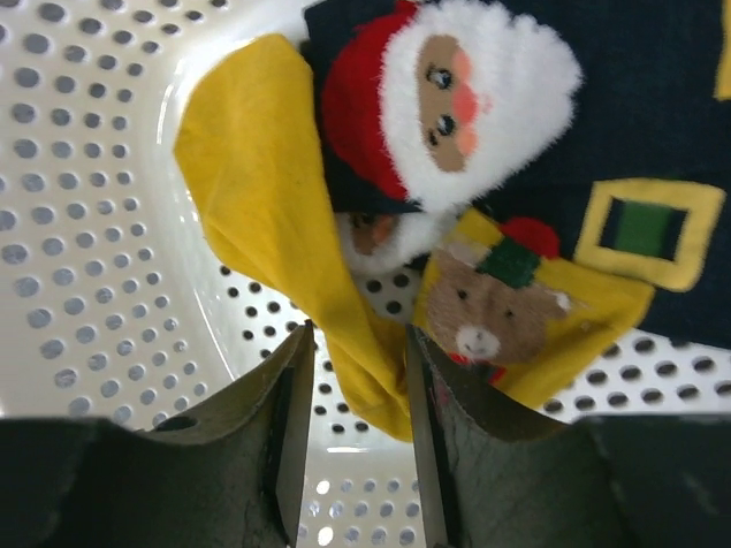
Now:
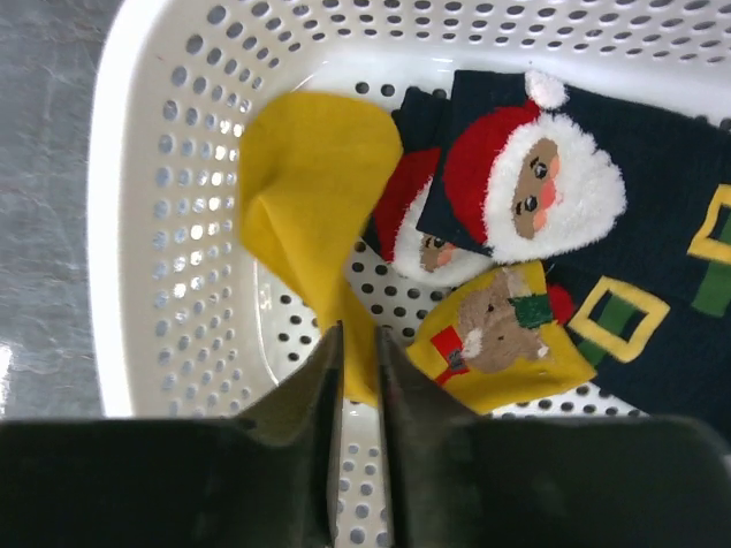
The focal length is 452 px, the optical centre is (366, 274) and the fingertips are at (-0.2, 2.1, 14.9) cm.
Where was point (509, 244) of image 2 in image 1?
[437, 188]
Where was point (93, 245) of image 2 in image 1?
out of view
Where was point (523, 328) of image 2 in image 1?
[520, 289]
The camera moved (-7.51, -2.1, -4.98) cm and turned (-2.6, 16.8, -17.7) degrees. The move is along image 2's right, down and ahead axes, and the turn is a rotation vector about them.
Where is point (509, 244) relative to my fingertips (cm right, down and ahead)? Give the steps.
Match in image 1: (437, 188)
Lens distortion: small
With the camera's turn undone = (437, 188) rotated by (2.6, -16.8, 17.7) degrees = (332, 173)
Parallax in x = 332 − 509 = -177 px
Pixels from centre = 332 − 366 = -34 px
Depth = (focal length × move right − pixels from centre × move ahead) / parallax = (452 × (-7.51) − (-34) × (-4.98)) / (-177) = (-3394.52 − 169.32) / (-177) = -3563.84 / (-177) = 20.1 cm
Right of the camera = (x − centre x) × depth / focal length = (509 − 366) × 20.1 / 452 = 6.4 cm
Down from the camera = (y − centre y) × depth / focal length = (244 − 274) × 20.1 / 452 = -1.3 cm
From the fingertips = (right, down, depth) − fingertips = (6.4, -1.3, 20.1) − (-0.2, 2.1, 14.9) = (6.6, -3.4, 5.2) cm
Between the fingers? no
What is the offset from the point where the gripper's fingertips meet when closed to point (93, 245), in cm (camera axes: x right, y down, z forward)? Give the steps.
Match in image 1: out of view, so can't triangulate
Estimated depth ≈ 14.9 cm
Right of the camera = (x − centre x) × depth / focal length = (93 − 366) × 14.9 / 452 = -9.0 cm
Down from the camera = (y − centre y) × depth / focal length = (245 − 274) × 14.9 / 452 = -1.0 cm
From the fingertips = (right, down, depth) − fingertips = (-9.0, -1.0, 14.9) − (-0.2, 2.1, 14.9) = (-8.8, -3.1, 0.0) cm
Between the fingers? no
